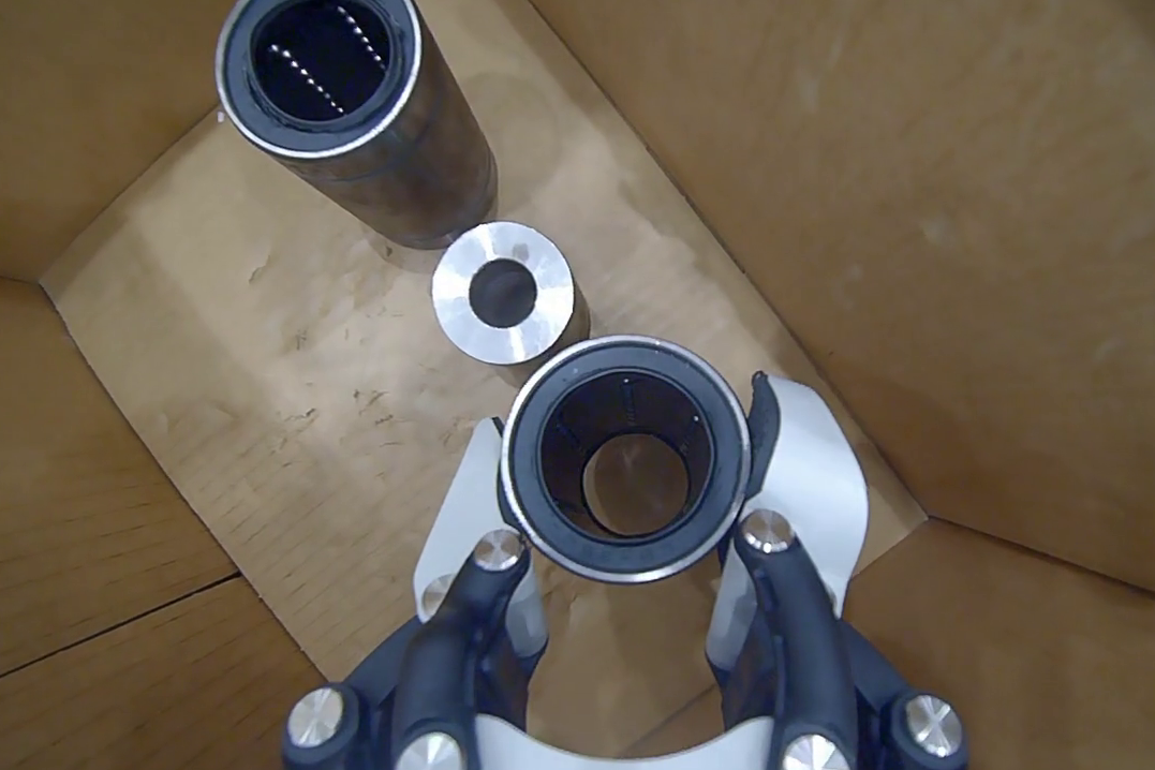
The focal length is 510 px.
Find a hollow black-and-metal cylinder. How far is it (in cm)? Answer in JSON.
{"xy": [332, 74], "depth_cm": 13.2}
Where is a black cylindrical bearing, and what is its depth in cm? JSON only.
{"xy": [604, 388], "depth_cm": 10.7}
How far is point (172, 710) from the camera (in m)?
0.13
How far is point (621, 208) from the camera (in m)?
0.18
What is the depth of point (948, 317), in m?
0.10
